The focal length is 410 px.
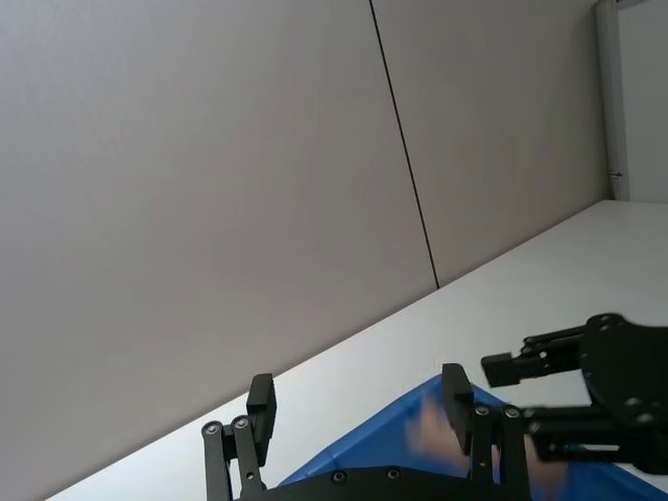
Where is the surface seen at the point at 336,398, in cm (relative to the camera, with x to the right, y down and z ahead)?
(0.1, 17.8, 47.4)

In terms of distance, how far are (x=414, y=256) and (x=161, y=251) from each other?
0.356 m

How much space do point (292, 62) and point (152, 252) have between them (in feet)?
0.923

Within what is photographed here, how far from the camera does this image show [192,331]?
0.482 metres

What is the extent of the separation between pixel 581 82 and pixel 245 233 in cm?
67.4

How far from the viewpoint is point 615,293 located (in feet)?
1.745

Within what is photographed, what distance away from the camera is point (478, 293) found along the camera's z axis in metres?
0.626

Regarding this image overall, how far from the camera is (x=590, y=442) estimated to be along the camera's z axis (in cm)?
15.7

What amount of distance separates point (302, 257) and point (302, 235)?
2.9 centimetres

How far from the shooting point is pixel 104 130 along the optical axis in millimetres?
422

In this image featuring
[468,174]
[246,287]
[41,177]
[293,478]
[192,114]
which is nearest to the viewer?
[293,478]

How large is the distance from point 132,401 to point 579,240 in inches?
28.30

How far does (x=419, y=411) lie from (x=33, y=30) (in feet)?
1.617

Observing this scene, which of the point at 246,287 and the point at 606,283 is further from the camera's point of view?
the point at 606,283

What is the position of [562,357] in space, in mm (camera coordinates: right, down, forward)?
(130, 65, 235)

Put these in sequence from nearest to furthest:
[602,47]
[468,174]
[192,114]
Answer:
[192,114]
[468,174]
[602,47]

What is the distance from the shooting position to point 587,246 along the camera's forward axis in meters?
0.674

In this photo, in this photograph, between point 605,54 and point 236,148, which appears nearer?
point 236,148

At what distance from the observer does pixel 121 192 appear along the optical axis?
43.4cm

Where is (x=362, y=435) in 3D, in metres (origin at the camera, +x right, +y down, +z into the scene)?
(0.020, 0.143, 0.306)

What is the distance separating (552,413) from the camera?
166mm

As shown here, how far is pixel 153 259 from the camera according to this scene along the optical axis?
45.5 centimetres

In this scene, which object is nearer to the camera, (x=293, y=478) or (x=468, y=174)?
(x=293, y=478)
